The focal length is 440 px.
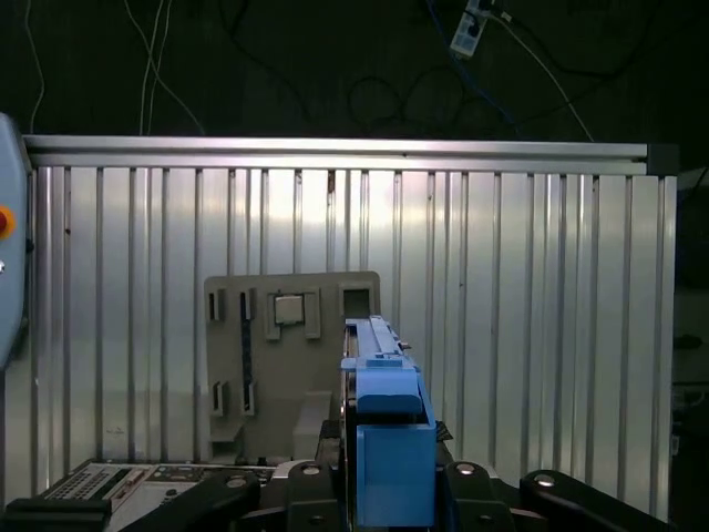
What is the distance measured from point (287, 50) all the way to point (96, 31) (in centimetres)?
60.1

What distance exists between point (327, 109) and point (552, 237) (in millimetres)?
987

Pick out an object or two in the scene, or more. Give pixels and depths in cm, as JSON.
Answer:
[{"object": "disk", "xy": [382, 421], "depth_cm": 12.2}]

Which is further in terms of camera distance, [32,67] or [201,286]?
[32,67]

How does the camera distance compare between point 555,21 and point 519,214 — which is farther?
point 555,21

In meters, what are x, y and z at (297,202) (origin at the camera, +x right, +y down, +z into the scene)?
(-0.066, -0.083, 0.530)

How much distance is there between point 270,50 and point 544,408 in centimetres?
126.8

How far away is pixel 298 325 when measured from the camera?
52.0cm

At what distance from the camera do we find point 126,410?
53.1cm

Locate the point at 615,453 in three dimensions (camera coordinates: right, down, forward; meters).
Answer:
(0.323, 0.224, 0.533)

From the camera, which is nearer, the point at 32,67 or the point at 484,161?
the point at 484,161

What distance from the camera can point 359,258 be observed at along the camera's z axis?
0.529 meters

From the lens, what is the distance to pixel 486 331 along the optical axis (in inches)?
20.89

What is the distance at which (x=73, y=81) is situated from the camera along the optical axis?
1360 millimetres

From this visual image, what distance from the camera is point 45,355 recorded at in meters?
0.530

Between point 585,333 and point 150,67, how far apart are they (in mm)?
1417

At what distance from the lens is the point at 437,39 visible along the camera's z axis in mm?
1345

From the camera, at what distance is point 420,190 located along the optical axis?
0.529 m
